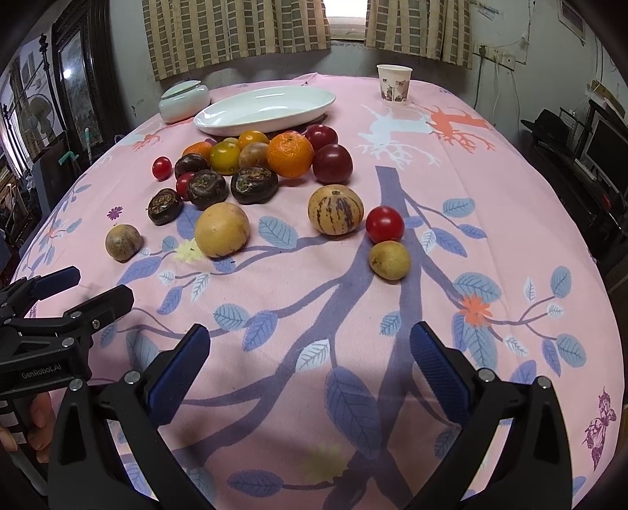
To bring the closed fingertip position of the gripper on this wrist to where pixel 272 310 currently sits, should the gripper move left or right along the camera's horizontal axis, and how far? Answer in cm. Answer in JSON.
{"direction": "left", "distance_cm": 2.6}

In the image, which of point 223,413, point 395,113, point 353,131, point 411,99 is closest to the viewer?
point 223,413

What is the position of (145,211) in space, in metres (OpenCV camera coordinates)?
(-0.201, -0.055, 0.240)

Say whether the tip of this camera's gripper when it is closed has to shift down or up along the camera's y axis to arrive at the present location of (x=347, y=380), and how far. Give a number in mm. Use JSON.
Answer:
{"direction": "down", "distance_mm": 33}

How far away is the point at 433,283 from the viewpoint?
157 mm

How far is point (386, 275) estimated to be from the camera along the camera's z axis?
0.152m

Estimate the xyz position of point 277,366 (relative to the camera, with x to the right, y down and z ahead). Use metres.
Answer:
(-0.020, 0.064, 0.129)

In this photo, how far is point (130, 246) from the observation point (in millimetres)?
185

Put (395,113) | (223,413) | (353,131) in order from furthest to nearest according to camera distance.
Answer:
(395,113) > (353,131) > (223,413)

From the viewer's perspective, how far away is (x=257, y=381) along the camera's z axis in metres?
0.124

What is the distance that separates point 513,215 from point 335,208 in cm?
20.1

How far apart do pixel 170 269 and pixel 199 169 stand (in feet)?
0.419

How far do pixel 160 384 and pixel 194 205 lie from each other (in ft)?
0.702

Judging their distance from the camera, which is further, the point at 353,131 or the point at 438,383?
the point at 353,131

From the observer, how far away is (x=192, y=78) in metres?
0.920

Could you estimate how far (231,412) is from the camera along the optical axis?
4.39 inches

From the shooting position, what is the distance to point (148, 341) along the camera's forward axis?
0.133m

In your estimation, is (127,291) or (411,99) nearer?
(127,291)

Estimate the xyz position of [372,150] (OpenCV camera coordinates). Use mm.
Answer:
(76, -132, 276)

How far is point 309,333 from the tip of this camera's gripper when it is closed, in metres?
0.017

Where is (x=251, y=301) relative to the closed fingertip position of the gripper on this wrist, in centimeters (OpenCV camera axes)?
(-4.1, -0.7, 2.7)

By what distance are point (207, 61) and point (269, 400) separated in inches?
53.26

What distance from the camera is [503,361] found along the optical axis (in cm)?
11.2

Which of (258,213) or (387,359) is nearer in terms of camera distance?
(387,359)

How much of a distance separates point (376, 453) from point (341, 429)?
25 mm

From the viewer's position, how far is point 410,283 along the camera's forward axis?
15.9cm

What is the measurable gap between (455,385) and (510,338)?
0.354ft
